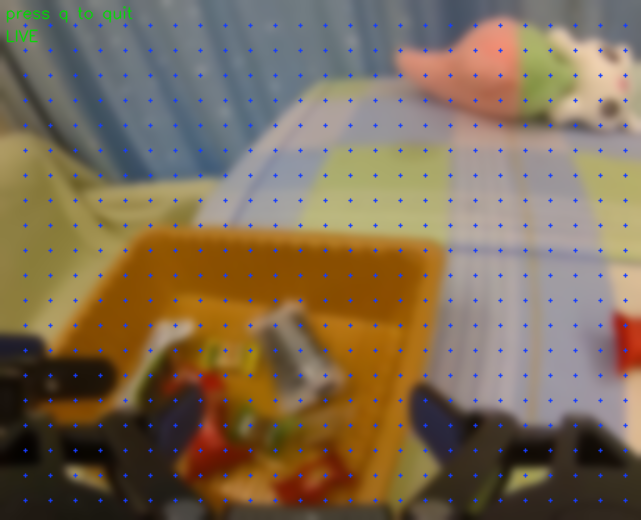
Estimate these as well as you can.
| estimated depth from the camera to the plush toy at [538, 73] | 413 mm. |
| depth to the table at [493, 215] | 369 mm. |
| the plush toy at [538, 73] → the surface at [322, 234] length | 348 mm. |
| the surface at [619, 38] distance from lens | 525 mm. |
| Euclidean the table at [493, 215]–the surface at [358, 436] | 239 mm. |
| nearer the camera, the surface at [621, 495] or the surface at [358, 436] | The surface at [621, 495]. |
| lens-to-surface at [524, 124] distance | 478 mm. |
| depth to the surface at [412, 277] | 274 mm. |
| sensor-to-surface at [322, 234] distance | 301 mm. |
